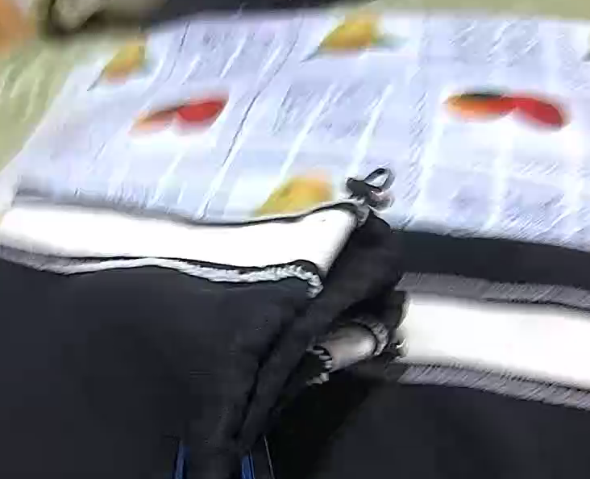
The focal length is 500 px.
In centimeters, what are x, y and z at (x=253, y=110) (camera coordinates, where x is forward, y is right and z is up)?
(36.7, -2.9, 9.8)

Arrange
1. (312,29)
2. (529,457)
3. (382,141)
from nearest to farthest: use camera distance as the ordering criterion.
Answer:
(529,457) < (382,141) < (312,29)

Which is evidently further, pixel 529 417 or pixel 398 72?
pixel 398 72

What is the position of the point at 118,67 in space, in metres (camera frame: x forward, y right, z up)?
(0.505, -0.185, 0.197)

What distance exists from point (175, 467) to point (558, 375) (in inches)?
6.11

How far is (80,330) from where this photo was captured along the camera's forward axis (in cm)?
21.3

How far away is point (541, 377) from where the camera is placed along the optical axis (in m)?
0.176

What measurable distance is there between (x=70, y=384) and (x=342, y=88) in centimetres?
28.2

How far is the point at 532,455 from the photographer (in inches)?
6.15

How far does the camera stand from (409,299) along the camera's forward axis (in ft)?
0.709

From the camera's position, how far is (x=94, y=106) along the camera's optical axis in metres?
0.462

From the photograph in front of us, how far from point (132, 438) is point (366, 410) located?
0.091 m

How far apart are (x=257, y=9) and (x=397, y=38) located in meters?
0.173

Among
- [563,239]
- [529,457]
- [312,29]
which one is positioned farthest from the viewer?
[312,29]

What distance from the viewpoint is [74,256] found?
0.822ft

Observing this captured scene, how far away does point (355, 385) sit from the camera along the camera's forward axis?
0.189m

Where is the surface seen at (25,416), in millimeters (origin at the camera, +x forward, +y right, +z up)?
(187, -119, -76)

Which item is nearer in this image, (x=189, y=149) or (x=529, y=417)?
(x=529, y=417)

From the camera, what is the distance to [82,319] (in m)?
0.217

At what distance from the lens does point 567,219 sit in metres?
0.238

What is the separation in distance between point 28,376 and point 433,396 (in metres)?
0.180

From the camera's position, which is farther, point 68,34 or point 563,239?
point 68,34

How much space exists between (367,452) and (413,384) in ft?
0.117
